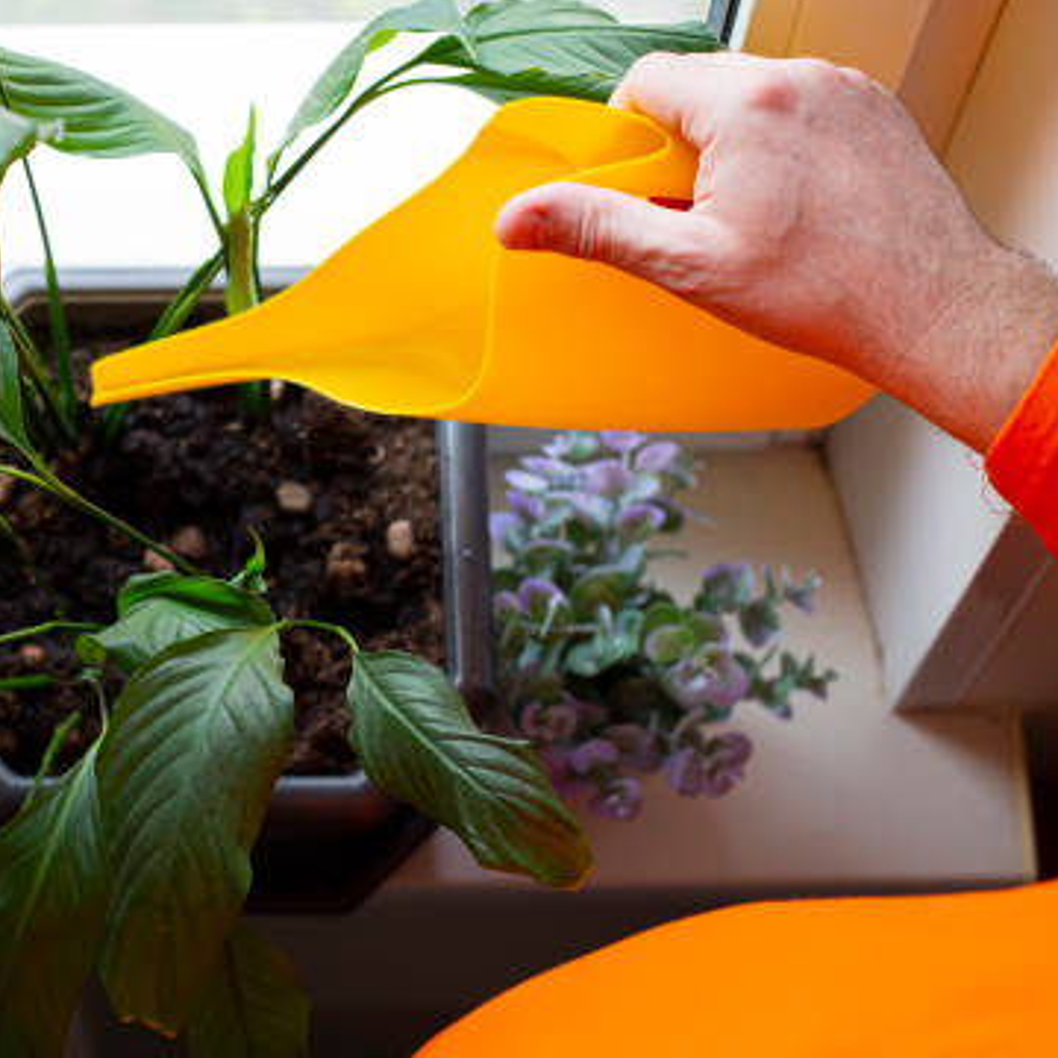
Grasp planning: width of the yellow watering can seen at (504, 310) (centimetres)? 11.6 cm.
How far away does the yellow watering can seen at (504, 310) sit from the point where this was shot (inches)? 33.7 in.
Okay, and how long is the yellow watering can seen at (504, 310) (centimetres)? 28.8 cm.
